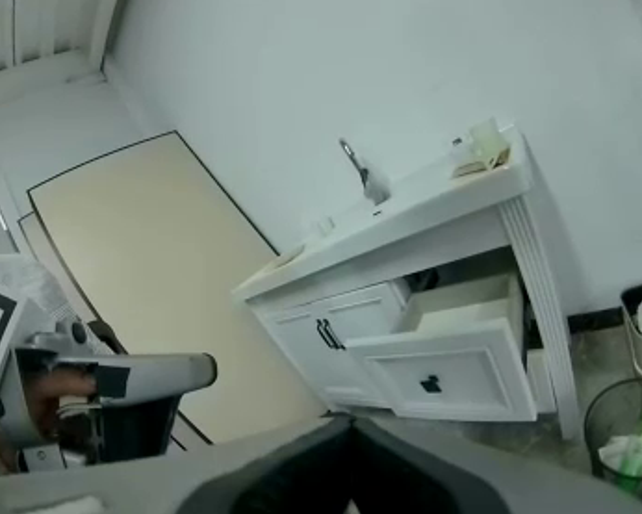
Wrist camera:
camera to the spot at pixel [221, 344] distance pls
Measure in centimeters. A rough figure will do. around 123 cm
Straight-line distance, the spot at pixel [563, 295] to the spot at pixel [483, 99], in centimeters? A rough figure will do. around 72 cm
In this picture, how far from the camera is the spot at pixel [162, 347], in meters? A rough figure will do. around 1.11 m
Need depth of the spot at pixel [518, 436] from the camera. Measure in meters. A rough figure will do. around 0.64 m
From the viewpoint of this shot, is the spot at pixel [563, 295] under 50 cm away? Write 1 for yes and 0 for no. 0
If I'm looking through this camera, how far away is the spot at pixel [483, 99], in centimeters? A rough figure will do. around 69 cm
